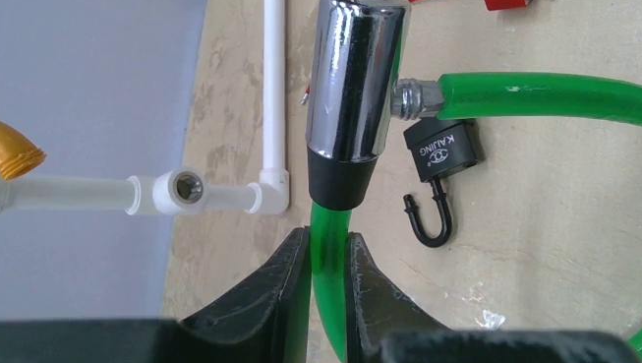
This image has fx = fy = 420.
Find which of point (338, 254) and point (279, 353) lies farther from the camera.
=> Point (338, 254)
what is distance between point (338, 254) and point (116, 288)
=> Roughly 65.6 centimeters
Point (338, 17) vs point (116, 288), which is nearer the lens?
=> Point (338, 17)
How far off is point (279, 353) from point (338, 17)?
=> Roughly 6.8 centimeters
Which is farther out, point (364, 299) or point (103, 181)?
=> Point (103, 181)
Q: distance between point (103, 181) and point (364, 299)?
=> Roughly 32.4 centimeters
